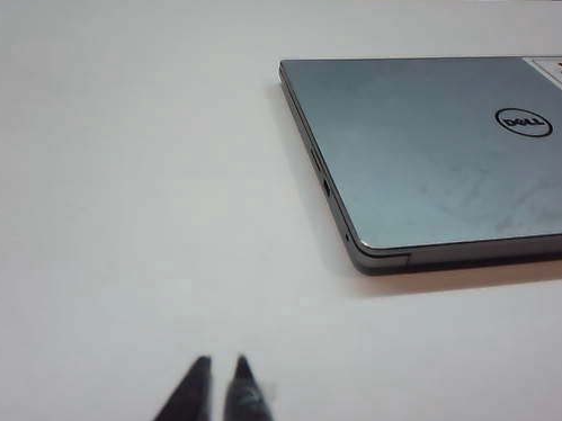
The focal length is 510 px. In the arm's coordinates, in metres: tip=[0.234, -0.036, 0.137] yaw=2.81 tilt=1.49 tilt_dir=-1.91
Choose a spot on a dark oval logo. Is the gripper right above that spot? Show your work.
Dark oval logo: at (519, 121)
Going straight down, the gripper lands: below the picture
Gap right in the picture: about 0.195 m
Gap up in the picture: about 0.283 m
Picture right, in the arm's axes = (cos(yaw), sin(yaw)) = (cos(2.81), sin(2.81)) = (-0.946, 0.326)
Picture up, in the arm's axes = (-sin(yaw), cos(yaw)) = (-0.326, -0.946)
Move = gap right * picture right + gap up * picture up = 0.195 * (-0.946, 0.326) + 0.283 * (-0.326, -0.946) = (-0.277, -0.204) m
New position = tip + move = (0.234, -0.036) + (-0.277, -0.204) = (-0.043, -0.240) m
Distance to move = sqrt((-0.277)^2 + (-0.204)^2) = 0.344 m
Lined up (within 0.02 m)? 0.344 >= 0.02, so no
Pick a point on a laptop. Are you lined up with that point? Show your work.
Laptop: at (452, 162)
Going straight down, the gripper lands: below the picture
Gap right in the picture: about 0.127 m
Gap up in the picture: about 0.223 m
Picture right, in the arm's axes = (cos(yaw), sin(yaw)) = (cos(2.81), sin(2.81)) = (-0.946, 0.326)
Picture up, in the arm's axes = (-sin(yaw), cos(yaw)) = (-0.326, -0.946)
Move = gap right * picture right + gap up * picture up = 0.127 * (-0.946, 0.326) + 0.223 * (-0.326, -0.946) = (-0.193, -0.170) m
New position = tip + move = (0.234, -0.036) + (-0.193, -0.170) = (0.041, -0.206) m
Distance to move = sqrt((-0.193)^2 + (-0.170)^2) = 0.257 m
Lined up (within 0.02 m)? 0.257 >= 0.02, so no
